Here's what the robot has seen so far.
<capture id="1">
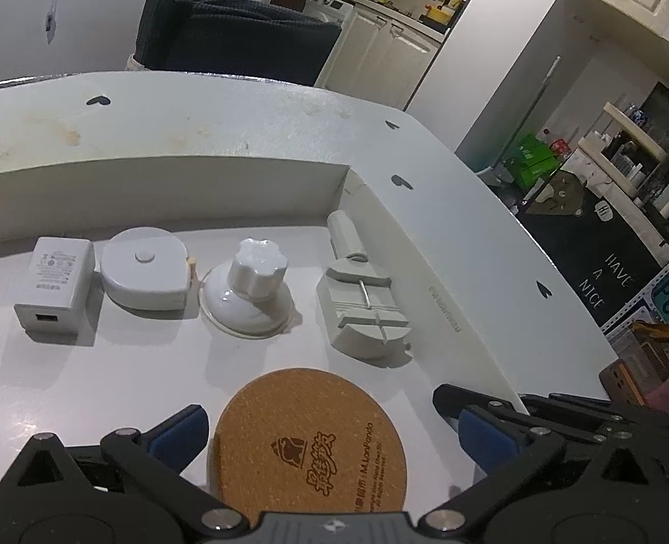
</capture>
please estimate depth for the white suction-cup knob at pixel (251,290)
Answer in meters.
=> 0.193 m.
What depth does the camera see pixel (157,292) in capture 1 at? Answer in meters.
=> 0.178 m.
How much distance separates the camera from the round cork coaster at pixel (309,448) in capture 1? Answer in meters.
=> 0.160 m.
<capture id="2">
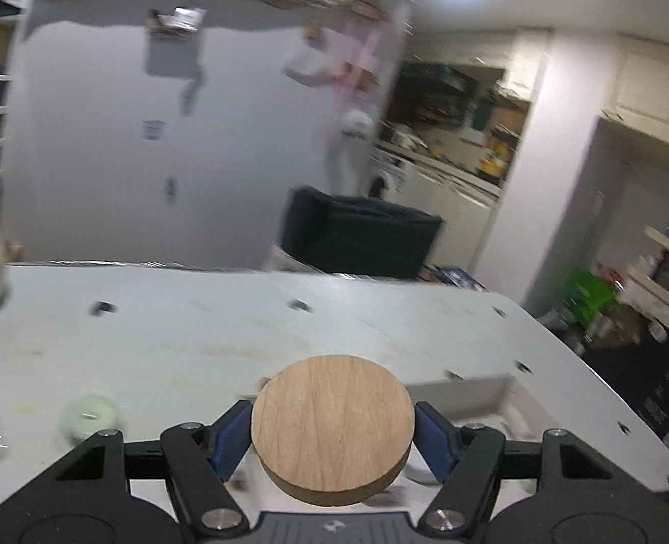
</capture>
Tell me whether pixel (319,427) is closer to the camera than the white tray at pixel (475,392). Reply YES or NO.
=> YES.
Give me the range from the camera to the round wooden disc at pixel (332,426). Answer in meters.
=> 0.116 m.
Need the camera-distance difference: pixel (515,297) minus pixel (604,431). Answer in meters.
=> 1.405 m.
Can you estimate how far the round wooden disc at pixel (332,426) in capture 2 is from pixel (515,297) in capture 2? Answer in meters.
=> 1.945 m.
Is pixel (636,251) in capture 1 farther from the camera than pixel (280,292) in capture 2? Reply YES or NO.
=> YES.
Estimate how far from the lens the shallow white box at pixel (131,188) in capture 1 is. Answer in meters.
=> 0.204 m.
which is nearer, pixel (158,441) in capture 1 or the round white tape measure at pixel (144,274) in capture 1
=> Pixel (158,441) in capture 1.
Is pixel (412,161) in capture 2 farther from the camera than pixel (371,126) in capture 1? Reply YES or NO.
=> YES.
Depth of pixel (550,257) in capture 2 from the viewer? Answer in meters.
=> 1.683 m.
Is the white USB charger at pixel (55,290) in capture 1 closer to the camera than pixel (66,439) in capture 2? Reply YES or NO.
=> YES.
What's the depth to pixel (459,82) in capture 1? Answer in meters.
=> 1.583 m.
